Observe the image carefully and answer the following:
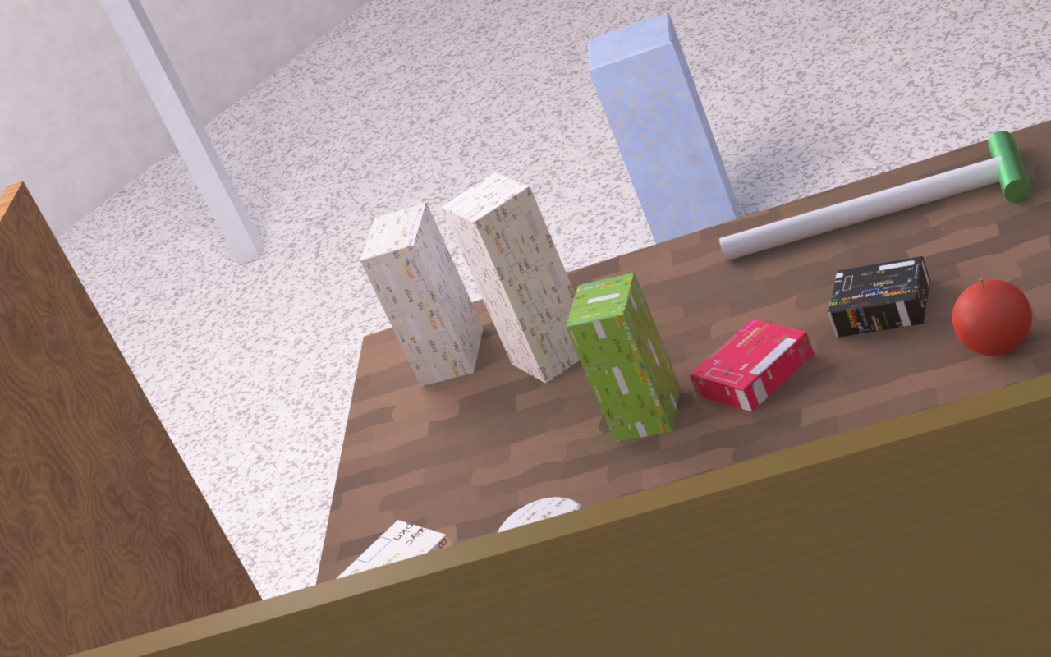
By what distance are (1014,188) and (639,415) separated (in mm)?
450

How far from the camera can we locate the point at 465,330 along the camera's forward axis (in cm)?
201.5

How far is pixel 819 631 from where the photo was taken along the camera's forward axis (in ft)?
3.509

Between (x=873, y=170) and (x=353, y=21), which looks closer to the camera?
(x=873, y=170)

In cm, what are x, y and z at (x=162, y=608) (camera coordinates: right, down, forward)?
(-40.2, 31.0, 210.7)

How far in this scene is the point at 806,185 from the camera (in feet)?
13.278

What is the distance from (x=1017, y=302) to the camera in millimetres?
1659

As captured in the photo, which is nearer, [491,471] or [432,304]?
[491,471]

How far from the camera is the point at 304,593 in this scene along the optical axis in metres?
1.085

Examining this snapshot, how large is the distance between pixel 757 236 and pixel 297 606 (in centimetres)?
101.1

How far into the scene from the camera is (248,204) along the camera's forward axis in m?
5.093

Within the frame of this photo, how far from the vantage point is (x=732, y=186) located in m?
4.165

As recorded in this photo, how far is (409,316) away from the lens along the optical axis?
1.975m

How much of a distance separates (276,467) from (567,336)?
2.042 meters

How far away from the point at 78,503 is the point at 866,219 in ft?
2.863

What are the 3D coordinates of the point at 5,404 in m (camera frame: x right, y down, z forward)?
(-0.521, 0.076, 1.900)

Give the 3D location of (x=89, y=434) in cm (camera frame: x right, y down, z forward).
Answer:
(-47.3, 11.5, 206.1)

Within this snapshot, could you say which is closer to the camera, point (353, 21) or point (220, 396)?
point (220, 396)

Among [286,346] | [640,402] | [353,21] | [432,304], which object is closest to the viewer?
[640,402]

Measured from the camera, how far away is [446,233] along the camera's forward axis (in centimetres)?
449.6

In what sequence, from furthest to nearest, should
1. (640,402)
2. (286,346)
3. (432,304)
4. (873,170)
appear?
1. (286,346)
2. (873,170)
3. (432,304)
4. (640,402)

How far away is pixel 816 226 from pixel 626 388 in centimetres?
33.5

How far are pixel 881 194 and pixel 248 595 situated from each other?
3.075ft
